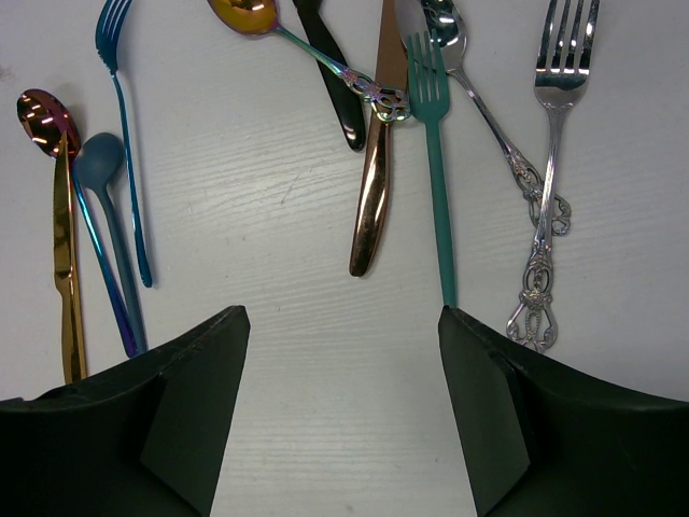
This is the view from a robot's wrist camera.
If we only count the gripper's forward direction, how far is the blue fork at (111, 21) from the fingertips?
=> approximately 9.4 in
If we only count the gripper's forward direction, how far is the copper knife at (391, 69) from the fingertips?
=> approximately 6.5 in
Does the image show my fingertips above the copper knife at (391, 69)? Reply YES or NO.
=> NO
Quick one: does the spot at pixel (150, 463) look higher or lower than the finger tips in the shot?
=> lower
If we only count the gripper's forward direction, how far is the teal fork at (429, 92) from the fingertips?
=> approximately 5.8 in
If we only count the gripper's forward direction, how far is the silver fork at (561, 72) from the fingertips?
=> approximately 5.4 in
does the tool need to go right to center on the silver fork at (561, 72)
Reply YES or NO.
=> YES
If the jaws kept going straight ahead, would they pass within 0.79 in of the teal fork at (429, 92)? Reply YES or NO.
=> NO
